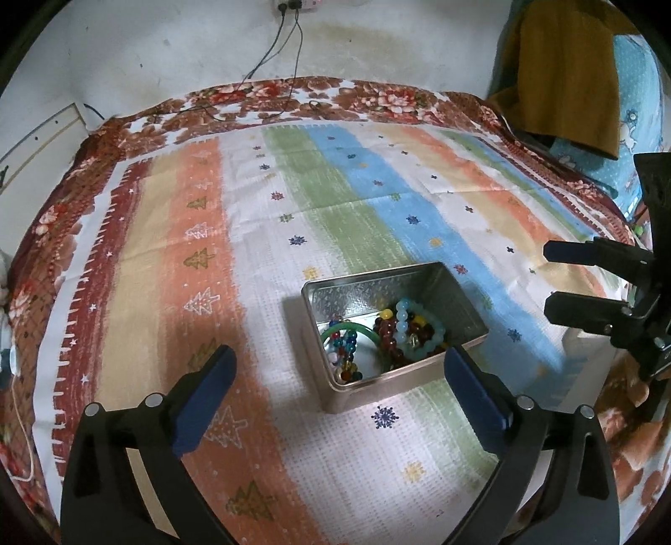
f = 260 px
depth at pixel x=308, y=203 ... 39.6 cm
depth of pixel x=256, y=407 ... 19.1 cm
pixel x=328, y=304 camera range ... 23.6 cm
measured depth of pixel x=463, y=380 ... 8.9 cm
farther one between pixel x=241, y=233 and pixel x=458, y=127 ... Pixel x=458, y=127
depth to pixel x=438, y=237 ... 37.5 cm
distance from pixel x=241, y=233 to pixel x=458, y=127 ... 105.3 cm
